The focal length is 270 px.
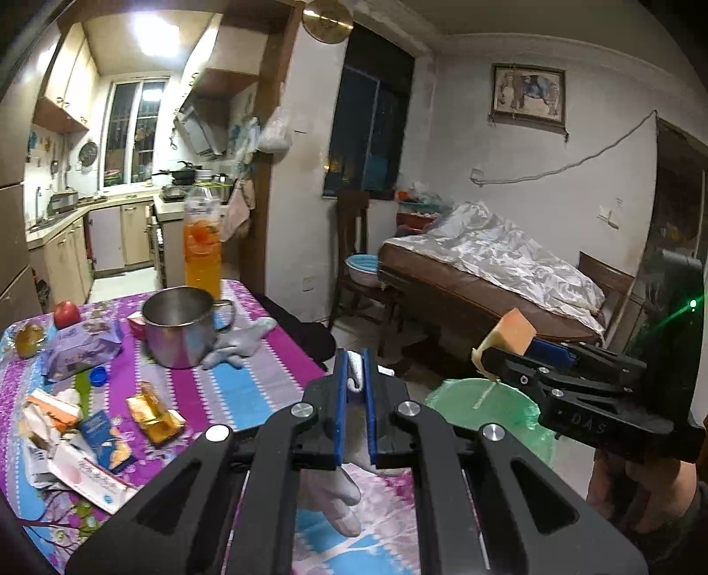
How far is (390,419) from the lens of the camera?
78 mm

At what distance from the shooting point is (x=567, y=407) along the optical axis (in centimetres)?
9.1

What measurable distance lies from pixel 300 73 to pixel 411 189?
1.24 m

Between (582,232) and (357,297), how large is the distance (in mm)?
1739

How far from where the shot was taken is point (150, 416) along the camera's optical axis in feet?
0.82

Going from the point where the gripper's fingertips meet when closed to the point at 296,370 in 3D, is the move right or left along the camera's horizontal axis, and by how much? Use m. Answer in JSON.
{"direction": "left", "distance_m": 0.102}

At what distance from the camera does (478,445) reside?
0.06m

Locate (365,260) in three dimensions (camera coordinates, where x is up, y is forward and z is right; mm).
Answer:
(199, 1717, 55)

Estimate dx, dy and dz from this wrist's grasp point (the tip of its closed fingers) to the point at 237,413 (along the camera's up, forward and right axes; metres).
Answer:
(-0.135, 0.195, -0.166)

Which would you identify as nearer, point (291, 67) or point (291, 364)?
point (291, 364)

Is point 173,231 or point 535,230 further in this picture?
point 535,230

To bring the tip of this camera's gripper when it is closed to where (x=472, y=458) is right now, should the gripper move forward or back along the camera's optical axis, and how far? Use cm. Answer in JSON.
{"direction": "back", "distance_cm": 6.8}

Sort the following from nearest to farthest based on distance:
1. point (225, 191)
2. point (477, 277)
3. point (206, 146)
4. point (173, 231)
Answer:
point (477, 277) → point (173, 231) → point (225, 191) → point (206, 146)

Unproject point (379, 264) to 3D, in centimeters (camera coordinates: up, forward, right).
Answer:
(10.6, 103.5, 8.6)

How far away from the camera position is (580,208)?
126.0 centimetres

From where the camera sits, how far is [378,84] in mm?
1609

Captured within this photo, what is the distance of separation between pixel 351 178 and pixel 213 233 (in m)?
1.52

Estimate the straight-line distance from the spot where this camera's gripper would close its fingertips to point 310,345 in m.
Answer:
1.50

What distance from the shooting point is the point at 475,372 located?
1262mm

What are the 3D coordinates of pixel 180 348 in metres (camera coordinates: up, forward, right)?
(-0.090, 0.356, -0.279)

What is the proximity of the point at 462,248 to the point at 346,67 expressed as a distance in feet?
4.72

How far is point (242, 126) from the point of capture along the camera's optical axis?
149.6cm

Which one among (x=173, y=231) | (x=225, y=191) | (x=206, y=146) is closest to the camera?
(x=173, y=231)

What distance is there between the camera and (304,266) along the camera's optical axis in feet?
5.70

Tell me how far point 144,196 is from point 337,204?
7.292 feet

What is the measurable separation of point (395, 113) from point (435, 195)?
77.3cm

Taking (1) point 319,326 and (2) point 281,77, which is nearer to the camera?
(2) point 281,77
